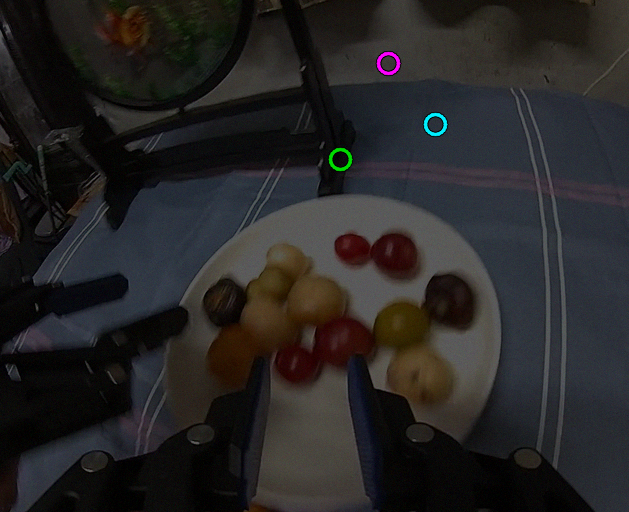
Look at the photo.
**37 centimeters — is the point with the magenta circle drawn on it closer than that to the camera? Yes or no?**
no

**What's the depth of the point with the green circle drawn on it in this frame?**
39.4 centimeters

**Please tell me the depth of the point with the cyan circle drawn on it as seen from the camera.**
39.7 centimeters

